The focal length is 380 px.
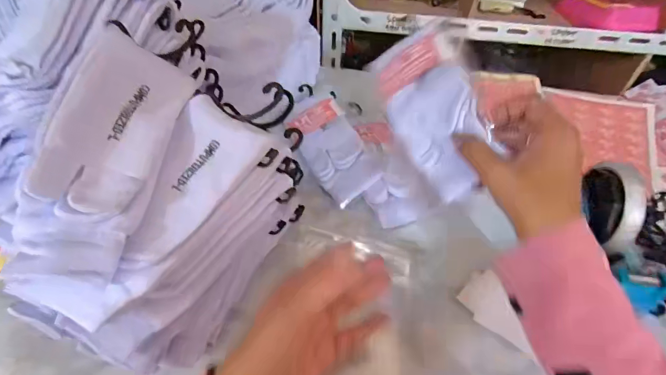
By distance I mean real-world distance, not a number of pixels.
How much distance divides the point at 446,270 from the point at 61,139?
36.2 centimetres

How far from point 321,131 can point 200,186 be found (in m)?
0.231

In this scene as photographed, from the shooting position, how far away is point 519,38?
646 millimetres

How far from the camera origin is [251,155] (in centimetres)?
29.9

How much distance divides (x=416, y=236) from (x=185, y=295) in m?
0.253

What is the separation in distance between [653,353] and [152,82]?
384 mm

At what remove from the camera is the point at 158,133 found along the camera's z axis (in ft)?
0.968

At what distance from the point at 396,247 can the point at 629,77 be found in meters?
0.589

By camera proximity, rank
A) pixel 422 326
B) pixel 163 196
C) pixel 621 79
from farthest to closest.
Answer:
pixel 621 79, pixel 422 326, pixel 163 196

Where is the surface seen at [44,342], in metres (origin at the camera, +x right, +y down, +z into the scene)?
(-0.257, 0.138, 0.339)

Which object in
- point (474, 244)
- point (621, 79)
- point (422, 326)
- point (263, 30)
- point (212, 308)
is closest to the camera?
point (212, 308)

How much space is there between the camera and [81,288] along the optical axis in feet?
0.810

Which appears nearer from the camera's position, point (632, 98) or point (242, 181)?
point (242, 181)

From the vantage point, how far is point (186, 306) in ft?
0.976

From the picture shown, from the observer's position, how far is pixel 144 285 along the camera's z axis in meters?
0.262

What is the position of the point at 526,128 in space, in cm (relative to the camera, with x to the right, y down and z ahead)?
(14.3, -4.4, 28.0)

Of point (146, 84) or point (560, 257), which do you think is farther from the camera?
point (146, 84)

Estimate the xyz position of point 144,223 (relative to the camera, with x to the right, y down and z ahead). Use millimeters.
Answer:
(-133, 25, 269)

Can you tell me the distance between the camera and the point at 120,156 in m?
0.279

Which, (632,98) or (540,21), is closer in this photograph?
(632,98)

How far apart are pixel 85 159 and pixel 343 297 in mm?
209

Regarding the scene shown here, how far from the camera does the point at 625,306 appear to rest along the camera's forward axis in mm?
228

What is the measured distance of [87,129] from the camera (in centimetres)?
26.8
